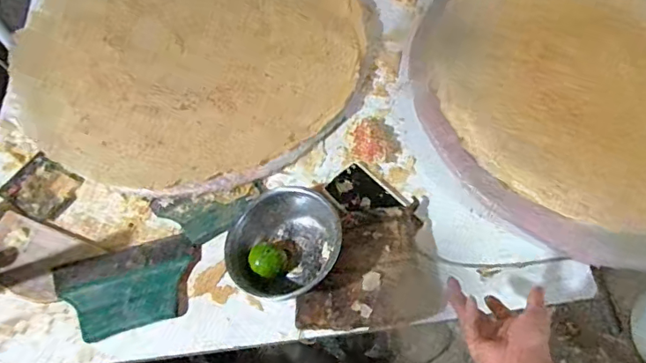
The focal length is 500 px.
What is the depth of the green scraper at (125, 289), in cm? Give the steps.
Endpoints: (56, 296), (200, 250)
Actual span ~ 21.7 cm
Span in pixels = sqrt((200 - 56)**2 + (296 - 250)**2) = 151 px
Depth = focal length * actual span / span in pixels = 500 * 21.7 / 151 = 71.9 cm
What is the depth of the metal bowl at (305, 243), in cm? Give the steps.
Endpoints: (224, 243), (342, 243)
Actual span ~ 17.1 cm
Span in pixels = 342 - 224 = 118 px
Depth = focal length * actual span / span in pixels = 500 * 17.1 / 118 = 72.5 cm
